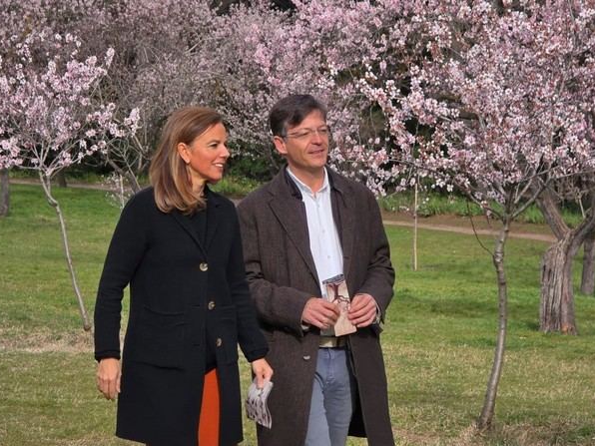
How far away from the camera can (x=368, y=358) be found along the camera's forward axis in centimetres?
529

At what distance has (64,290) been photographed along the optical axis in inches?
849

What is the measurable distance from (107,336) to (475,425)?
16.3 feet

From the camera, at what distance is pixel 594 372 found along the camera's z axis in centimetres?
1396

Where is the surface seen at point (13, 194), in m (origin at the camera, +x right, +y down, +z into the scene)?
(-9.27, -0.95, 44.07)

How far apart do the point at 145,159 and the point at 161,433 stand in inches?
780

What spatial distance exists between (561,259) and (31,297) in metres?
7.85

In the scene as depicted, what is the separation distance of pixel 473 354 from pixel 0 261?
43.9 ft

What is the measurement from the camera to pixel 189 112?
4757 mm

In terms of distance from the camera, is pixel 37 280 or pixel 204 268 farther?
pixel 37 280

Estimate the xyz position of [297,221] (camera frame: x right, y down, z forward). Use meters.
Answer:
(0.00, -0.01, 5.33)

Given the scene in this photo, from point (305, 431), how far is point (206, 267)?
3.00 ft

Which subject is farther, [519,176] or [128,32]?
[128,32]

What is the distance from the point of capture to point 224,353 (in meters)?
4.75

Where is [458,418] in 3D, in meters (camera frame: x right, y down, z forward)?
(1.16, 1.41, 9.74)

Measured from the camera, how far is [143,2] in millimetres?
32804

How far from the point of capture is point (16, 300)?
19.5 m

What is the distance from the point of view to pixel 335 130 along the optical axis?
25.8 meters

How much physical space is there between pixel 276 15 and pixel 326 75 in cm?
1654

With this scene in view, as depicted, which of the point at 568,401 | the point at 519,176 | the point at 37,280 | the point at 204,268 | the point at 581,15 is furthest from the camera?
the point at 37,280

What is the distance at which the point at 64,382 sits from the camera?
1175 cm

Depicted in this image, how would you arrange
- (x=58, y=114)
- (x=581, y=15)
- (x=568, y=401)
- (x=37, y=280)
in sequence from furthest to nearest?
(x=37, y=280)
(x=58, y=114)
(x=581, y=15)
(x=568, y=401)

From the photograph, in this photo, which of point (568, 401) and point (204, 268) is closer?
point (204, 268)
